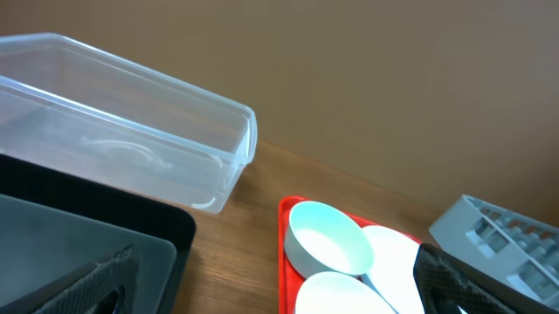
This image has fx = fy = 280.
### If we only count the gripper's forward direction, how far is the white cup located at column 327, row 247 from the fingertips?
22.9 cm

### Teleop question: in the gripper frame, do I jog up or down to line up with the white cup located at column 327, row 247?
down

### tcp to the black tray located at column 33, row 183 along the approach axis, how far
15.8 cm

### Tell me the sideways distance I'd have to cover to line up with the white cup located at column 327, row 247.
6.6 cm right

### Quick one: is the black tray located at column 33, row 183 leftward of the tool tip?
yes

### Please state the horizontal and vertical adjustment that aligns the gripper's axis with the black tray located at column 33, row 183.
23.4 cm left and 6.7 cm down

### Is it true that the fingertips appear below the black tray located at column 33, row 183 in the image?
yes

